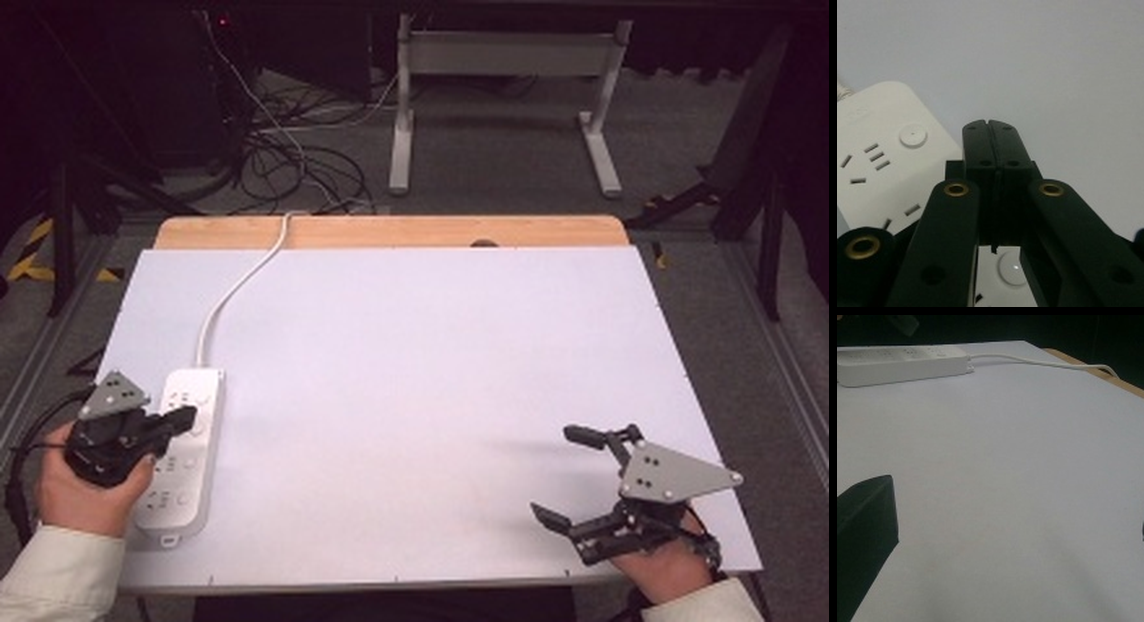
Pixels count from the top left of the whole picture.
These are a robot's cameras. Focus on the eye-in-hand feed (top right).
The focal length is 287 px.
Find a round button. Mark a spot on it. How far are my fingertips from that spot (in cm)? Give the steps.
Where the fingertips would meet: pixel (980, 145), depth ≈ 10.8 cm
Round button: pixel (912, 136), depth ≈ 15.5 cm
Forward = object depth - fingertip depth = 15.5 - 10.8 = 4.7 cm
Right of the fingertips ≈ -3.4 cm
Down from the fingertips ≈ -0.7 cm
Distance = √(forward² + right² + down²) = √(4.7² + (-3.4)² + (-0.7)²) = 5.8 cm
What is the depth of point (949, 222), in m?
0.066
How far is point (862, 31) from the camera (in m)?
0.247
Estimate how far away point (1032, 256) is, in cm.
7.7
